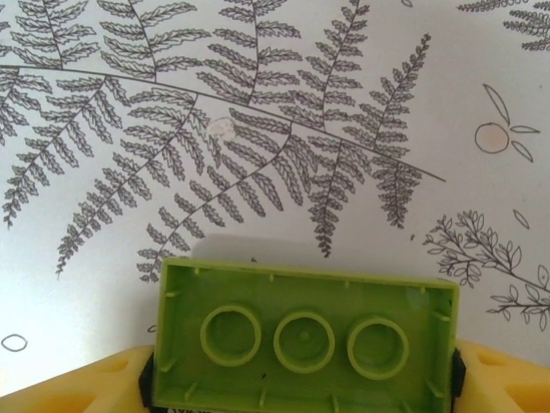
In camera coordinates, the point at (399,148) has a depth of 10cm.
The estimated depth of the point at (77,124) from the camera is 10cm.
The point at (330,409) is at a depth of 8cm.
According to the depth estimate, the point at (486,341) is 9cm from the camera.
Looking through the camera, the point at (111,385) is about 7cm away.
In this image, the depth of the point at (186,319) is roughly 9cm.
